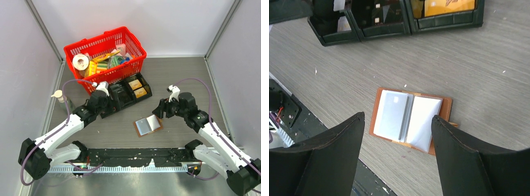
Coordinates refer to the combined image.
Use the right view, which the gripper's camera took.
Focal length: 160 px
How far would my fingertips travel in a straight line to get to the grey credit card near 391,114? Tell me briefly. Around 171 mm to the grey credit card near 391,114.
